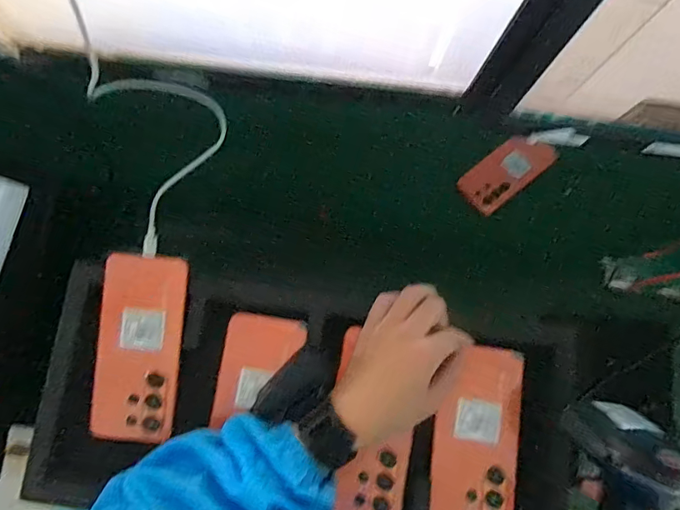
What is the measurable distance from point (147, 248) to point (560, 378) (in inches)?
27.40

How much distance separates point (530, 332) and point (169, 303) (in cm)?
66.3

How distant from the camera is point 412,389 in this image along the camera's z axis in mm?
403

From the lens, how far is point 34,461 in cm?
43.7

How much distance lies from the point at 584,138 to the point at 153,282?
1.296ft

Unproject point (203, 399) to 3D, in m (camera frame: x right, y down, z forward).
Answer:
(-0.130, 0.138, 0.455)

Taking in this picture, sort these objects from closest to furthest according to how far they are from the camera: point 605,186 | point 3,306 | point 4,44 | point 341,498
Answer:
point 4,44
point 341,498
point 3,306
point 605,186

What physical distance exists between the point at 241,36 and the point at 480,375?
1.210ft

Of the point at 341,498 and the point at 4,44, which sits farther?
the point at 341,498

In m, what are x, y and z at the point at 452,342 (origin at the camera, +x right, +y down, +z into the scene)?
(0.101, 0.079, 0.427)

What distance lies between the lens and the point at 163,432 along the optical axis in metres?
0.445

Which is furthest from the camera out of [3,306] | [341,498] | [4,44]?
[3,306]

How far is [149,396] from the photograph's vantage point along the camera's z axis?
450mm

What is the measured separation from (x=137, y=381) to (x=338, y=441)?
208 millimetres

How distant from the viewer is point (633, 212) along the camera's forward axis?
0.765 metres

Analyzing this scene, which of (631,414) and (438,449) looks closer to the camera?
(631,414)

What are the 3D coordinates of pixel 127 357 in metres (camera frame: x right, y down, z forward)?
(-0.201, 0.097, 0.454)

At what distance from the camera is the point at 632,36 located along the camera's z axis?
249 mm

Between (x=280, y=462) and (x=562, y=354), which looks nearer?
(x=280, y=462)

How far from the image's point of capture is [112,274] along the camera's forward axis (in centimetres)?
45.8

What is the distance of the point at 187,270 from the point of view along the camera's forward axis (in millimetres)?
463

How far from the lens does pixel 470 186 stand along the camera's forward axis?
824mm

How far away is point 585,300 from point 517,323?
0.408 feet
